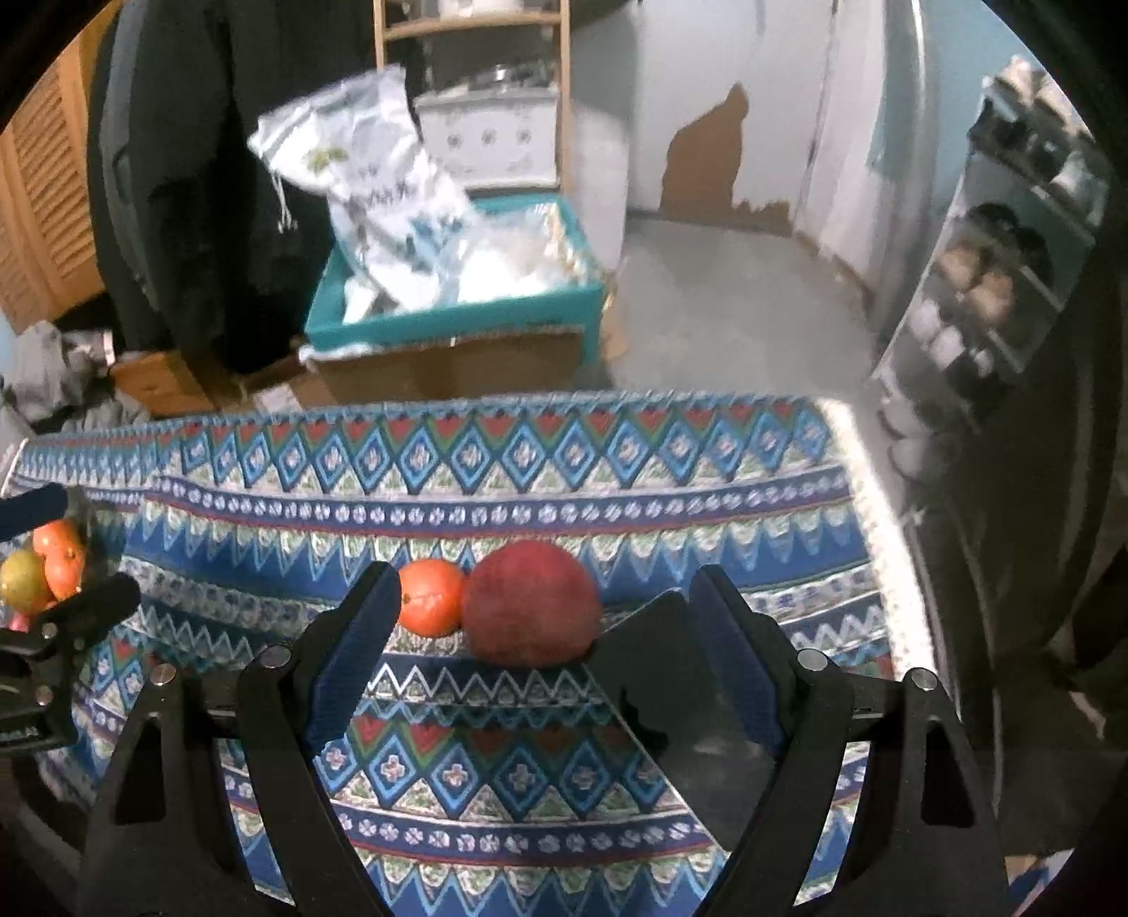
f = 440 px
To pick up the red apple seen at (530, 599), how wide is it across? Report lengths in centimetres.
Roughly 6.6 cm.
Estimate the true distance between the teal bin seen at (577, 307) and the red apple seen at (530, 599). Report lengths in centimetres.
Roughly 36.6 cm.
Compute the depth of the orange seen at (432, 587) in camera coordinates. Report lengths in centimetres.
Roughly 21.8 cm.
